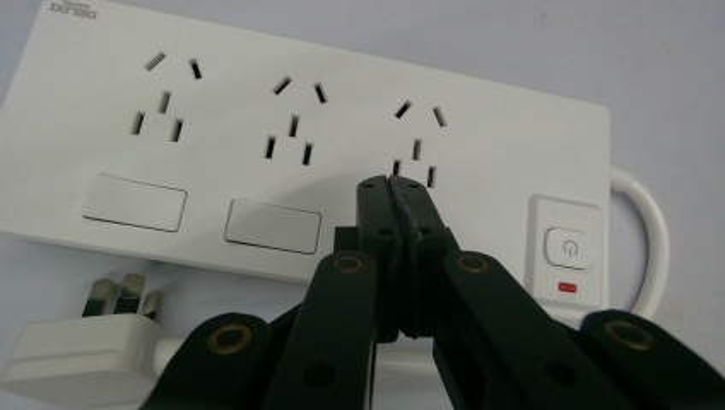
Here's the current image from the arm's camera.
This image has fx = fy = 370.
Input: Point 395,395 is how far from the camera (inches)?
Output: Around 5.4 in
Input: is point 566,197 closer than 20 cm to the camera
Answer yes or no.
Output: Yes
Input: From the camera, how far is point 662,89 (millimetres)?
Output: Around 180 mm
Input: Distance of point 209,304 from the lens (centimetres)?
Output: Around 13.7 cm
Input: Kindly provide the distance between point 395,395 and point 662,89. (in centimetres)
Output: Around 19.0 cm
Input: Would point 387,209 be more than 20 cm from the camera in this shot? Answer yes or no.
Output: No
